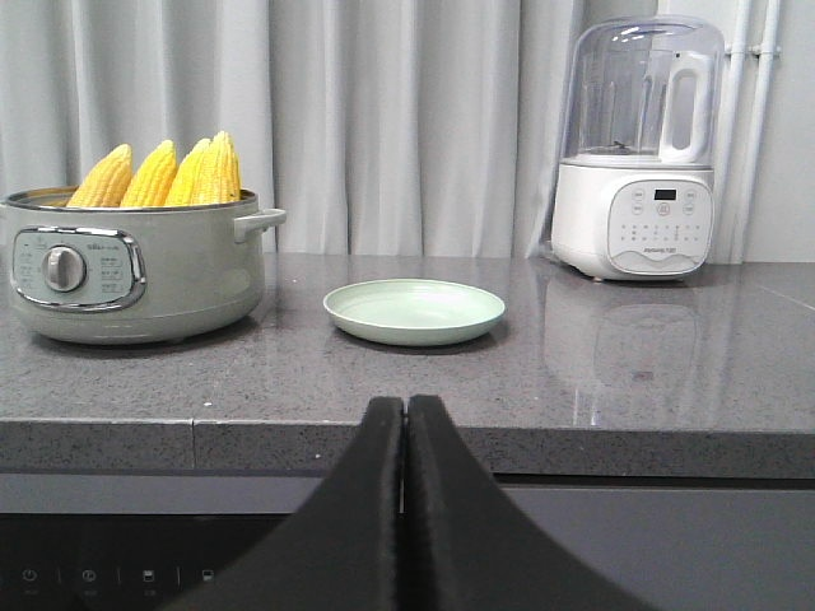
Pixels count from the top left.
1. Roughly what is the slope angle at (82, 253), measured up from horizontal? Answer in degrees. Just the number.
75
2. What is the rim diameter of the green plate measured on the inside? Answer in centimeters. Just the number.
18.8
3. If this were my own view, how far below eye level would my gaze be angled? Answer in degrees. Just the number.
16
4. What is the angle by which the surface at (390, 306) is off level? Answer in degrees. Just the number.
7
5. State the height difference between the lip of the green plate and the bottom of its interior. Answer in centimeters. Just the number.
2.2
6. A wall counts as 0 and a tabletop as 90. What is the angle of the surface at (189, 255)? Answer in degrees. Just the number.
5
